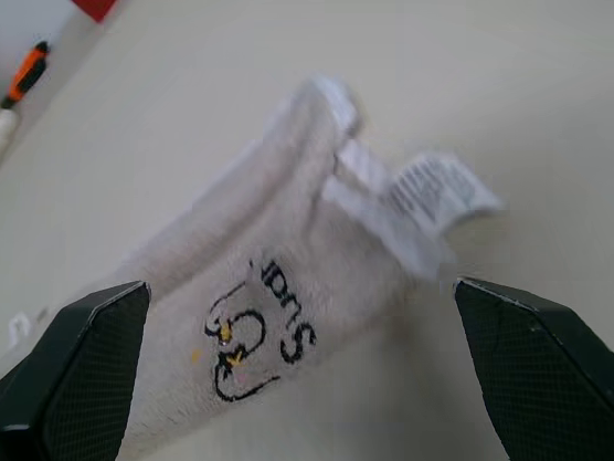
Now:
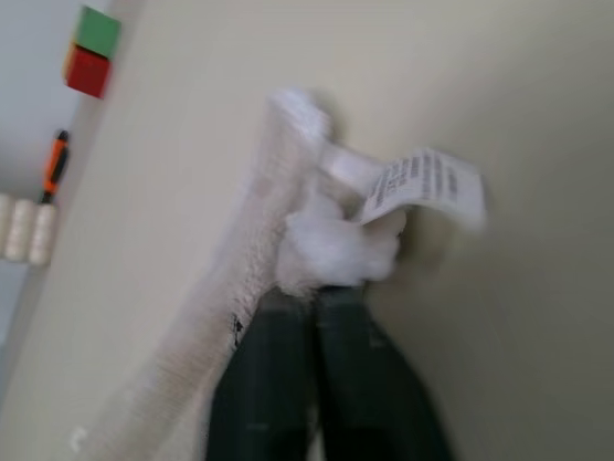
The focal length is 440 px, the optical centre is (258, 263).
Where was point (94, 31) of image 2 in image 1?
out of view
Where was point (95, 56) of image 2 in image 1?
out of view
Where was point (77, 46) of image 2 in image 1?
out of view
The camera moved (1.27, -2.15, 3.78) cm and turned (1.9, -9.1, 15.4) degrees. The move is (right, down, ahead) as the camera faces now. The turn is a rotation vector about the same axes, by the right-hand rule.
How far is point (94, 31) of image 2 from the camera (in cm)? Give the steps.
Same point in image 1: out of view, so can't triangulate
Estimated depth ≈ 45.0 cm
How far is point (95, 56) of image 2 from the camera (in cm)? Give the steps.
Same point in image 1: out of view, so can't triangulate
Estimated depth ≈ 45.9 cm
